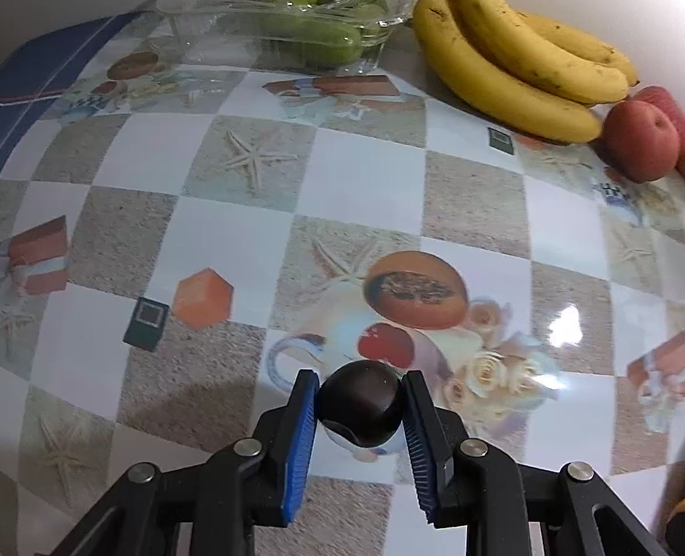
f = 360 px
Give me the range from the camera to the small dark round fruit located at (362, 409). About 10.4 cm
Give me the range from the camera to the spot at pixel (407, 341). About 16.4 cm
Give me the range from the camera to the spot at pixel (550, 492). About 6.1 cm
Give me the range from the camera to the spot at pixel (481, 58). About 20.3 cm
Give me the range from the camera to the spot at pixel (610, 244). About 19.6 cm
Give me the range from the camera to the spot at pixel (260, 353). About 15.6 cm
